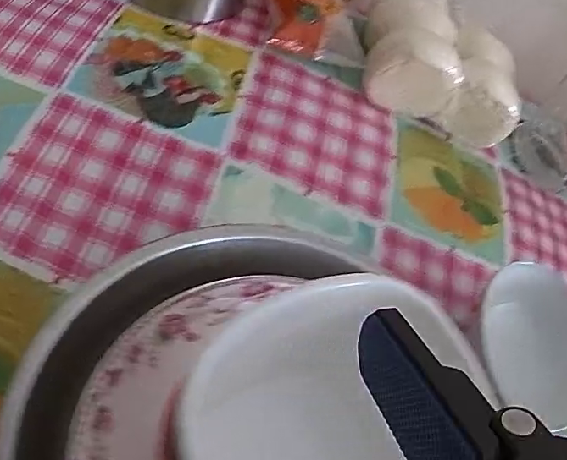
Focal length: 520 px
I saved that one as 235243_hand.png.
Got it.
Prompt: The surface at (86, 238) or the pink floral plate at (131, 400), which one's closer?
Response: pink floral plate at (131, 400)

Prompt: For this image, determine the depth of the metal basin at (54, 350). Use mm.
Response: 189

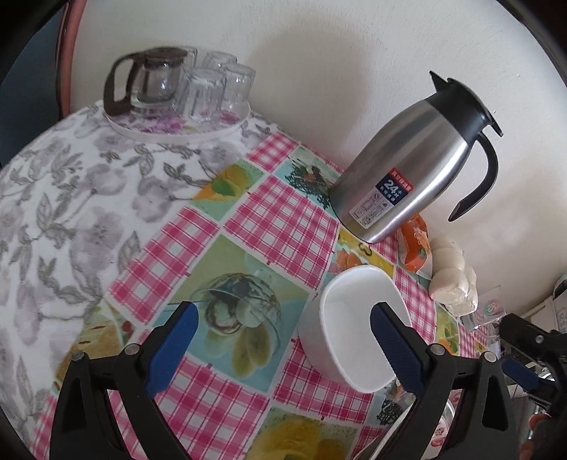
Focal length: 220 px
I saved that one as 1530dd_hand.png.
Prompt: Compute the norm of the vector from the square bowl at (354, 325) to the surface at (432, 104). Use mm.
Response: 287

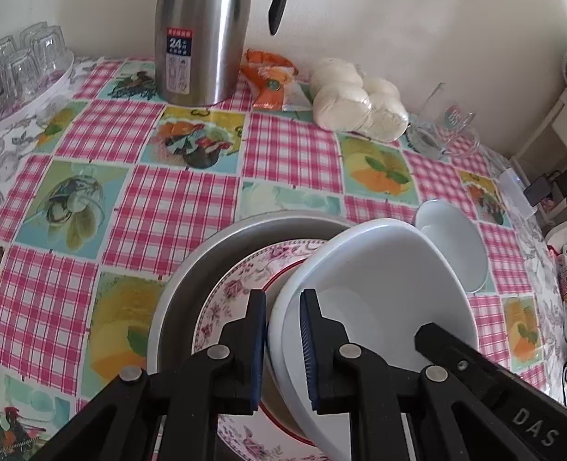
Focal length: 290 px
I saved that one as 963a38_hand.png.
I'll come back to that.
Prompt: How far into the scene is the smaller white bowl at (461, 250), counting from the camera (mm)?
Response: 296

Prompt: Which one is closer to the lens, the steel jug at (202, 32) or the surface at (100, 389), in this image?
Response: surface at (100, 389)

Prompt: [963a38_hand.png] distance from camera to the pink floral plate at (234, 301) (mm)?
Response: 199

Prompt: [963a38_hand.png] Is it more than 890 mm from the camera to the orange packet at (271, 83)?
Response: no

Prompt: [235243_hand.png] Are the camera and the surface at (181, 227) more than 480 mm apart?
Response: no

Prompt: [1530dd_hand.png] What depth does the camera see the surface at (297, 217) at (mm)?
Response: 280

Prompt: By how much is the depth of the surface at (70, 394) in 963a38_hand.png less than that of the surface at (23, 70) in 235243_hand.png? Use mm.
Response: 163

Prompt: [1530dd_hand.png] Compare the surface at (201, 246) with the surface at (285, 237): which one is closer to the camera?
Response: surface at (201, 246)

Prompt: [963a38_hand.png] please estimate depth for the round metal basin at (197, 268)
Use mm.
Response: 187

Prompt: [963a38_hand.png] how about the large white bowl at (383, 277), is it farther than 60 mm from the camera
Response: yes

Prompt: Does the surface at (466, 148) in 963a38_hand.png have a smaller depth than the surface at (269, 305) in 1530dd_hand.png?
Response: no

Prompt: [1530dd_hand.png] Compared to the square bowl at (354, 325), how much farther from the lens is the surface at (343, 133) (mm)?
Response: 143

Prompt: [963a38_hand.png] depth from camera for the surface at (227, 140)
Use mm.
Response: 339

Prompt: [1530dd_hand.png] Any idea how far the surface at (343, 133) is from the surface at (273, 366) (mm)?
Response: 402

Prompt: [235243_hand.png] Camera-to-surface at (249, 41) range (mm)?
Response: 423

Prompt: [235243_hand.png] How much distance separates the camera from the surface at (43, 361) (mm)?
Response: 184

